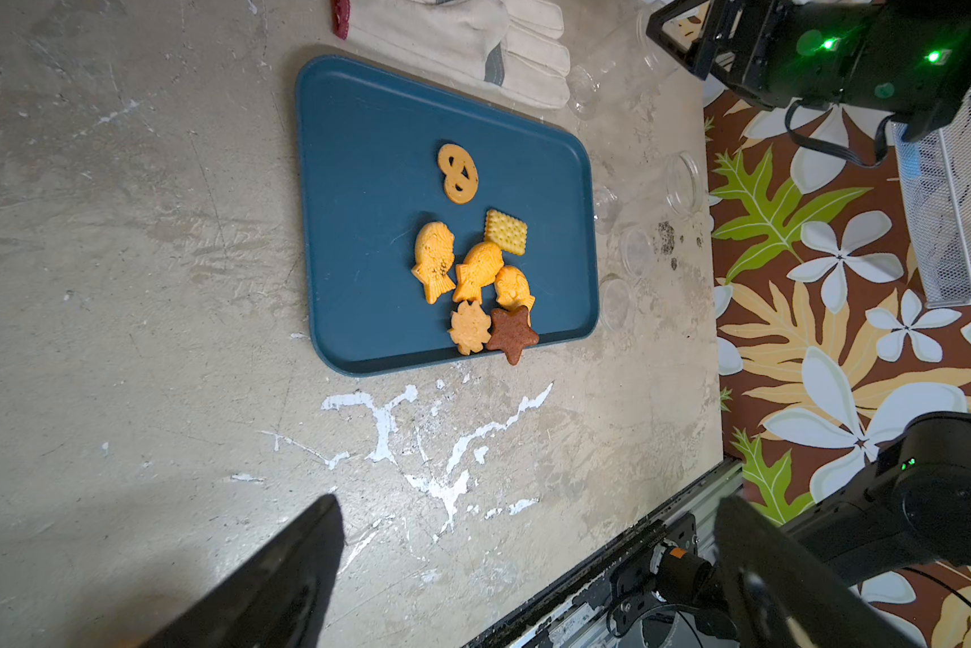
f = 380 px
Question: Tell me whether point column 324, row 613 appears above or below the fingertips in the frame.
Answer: below

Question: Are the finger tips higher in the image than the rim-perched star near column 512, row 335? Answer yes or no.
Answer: no

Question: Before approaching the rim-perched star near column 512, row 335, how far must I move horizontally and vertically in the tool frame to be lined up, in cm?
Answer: left 1.6 centimetres and down 9.4 centimetres

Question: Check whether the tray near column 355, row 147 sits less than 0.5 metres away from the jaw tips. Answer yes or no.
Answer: yes

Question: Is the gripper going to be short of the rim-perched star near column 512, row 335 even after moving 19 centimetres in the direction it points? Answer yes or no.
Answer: yes

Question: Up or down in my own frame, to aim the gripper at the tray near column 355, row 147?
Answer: up

